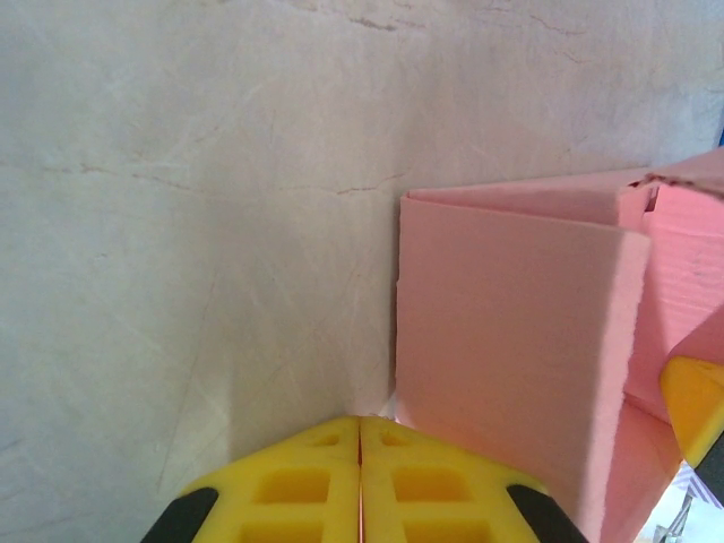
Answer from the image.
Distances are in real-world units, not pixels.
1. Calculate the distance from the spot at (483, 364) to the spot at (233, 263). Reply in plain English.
They're about 44 mm apart.
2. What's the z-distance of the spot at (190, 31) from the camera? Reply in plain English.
55 mm from the camera.
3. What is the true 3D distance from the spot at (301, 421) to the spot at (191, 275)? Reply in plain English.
My estimate is 37 mm.
